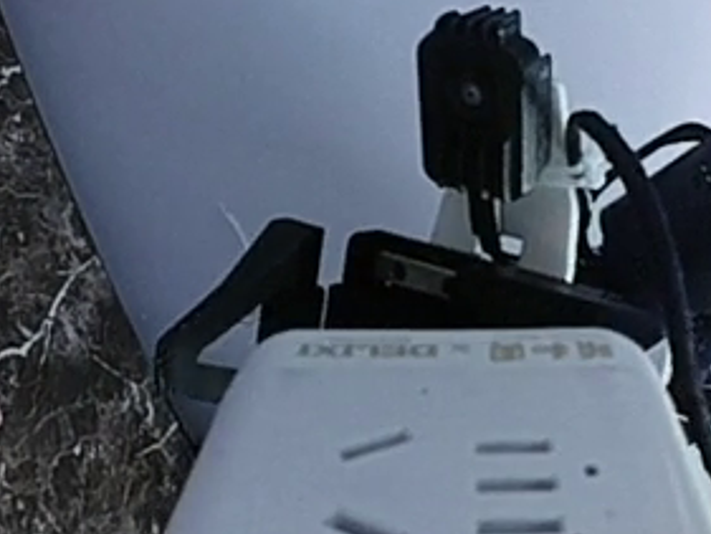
What's the camera depth reading for the point at 284,507?
3.1 inches
How far are the point at 504,92 and the point at 598,380 from each other?
6.3 inches
The point at 651,46 and the point at 504,92: which is further from the camera?
the point at 651,46
depth check: the point at 188,279 vs the point at 598,380, which is farther
the point at 188,279
Tell me the distance from the viewpoint to the point at 102,251.
32.0 inches
i need the depth for the point at 193,130
30.2 inches
